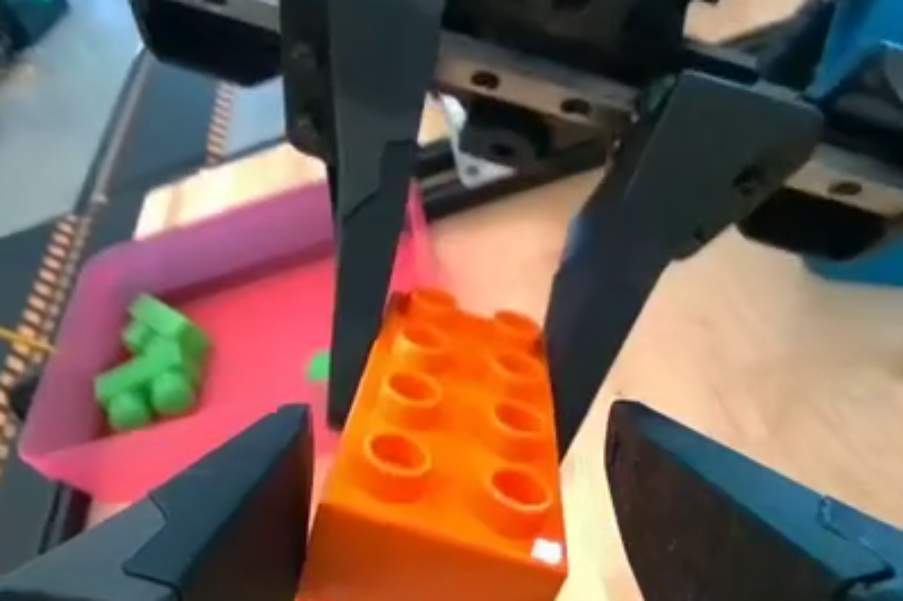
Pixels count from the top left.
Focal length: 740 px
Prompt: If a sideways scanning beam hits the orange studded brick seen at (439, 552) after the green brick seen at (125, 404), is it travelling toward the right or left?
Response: right

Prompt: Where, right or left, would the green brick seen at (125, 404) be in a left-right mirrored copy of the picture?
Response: right

